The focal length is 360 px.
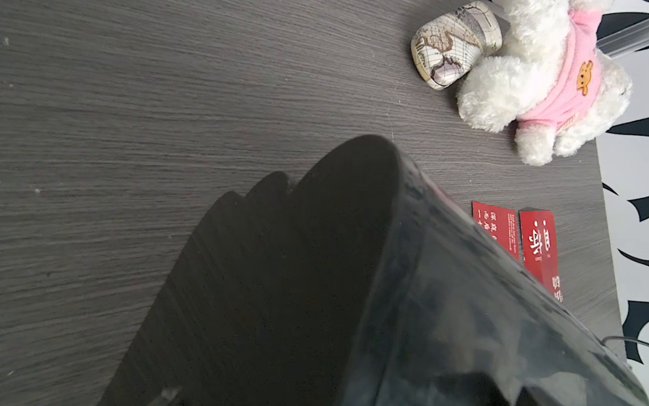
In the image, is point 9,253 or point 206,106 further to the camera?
point 206,106

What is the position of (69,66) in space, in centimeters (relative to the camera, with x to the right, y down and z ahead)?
(-14.2, -7.1, 21.0)

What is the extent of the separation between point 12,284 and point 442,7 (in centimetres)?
46.2

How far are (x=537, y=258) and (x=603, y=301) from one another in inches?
10.00

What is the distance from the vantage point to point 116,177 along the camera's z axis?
21.5cm

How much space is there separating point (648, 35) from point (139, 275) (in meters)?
0.902

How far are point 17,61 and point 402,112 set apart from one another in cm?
29.0

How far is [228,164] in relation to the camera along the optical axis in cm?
25.4

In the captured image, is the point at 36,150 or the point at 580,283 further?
the point at 580,283

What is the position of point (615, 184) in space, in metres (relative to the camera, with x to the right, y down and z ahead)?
(0.597, -0.034, 0.694)

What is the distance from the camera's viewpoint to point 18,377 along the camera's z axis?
179mm

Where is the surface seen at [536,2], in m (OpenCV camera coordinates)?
(0.216, -0.190, 0.352)

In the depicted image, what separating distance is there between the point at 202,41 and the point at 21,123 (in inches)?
4.55

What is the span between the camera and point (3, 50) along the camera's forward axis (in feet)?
0.643

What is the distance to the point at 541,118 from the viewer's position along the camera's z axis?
17.62 inches

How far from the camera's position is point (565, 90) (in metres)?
0.421

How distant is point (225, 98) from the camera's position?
0.260m

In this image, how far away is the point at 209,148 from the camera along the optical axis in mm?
248

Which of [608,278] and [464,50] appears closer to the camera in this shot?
[464,50]

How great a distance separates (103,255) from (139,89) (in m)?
0.096

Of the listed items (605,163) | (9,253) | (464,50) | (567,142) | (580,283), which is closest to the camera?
(9,253)

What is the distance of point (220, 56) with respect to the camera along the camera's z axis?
0.858 feet

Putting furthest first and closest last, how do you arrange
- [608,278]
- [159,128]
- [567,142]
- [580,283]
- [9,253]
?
[608,278] → [580,283] → [567,142] → [159,128] → [9,253]
